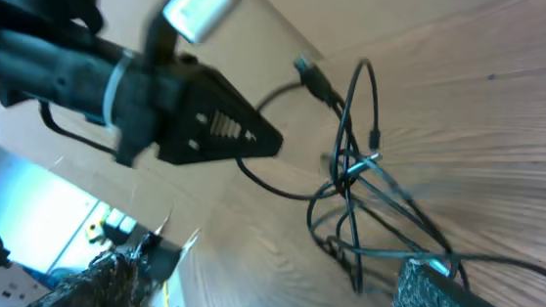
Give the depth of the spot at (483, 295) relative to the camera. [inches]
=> It's 11.3 inches away.
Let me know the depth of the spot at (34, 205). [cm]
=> It's about 321.0 centimeters away.
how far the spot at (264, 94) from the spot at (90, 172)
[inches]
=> Looks like 22.4 inches.
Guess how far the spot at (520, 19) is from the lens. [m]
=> Around 0.451 meters.
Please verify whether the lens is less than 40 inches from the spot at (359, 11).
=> Yes.
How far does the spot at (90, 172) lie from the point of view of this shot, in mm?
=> Estimated at 885 millimeters.
